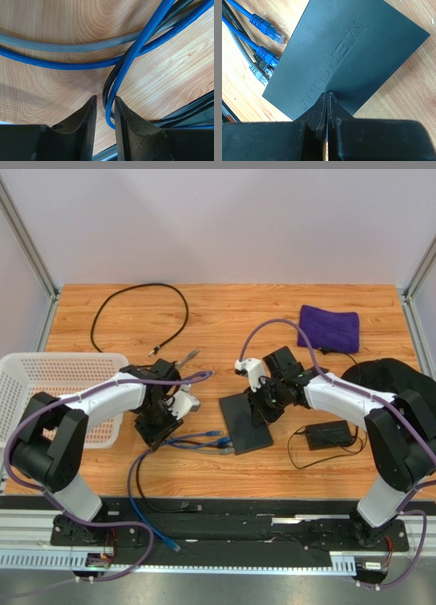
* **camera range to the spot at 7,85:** 0.139 m
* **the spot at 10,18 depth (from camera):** 0.097 m
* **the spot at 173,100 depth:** 0.190 m
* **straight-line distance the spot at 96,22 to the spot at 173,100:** 0.144 m
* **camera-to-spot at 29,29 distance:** 0.103 m
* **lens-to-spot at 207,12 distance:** 0.108 m
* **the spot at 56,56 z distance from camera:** 0.122 m
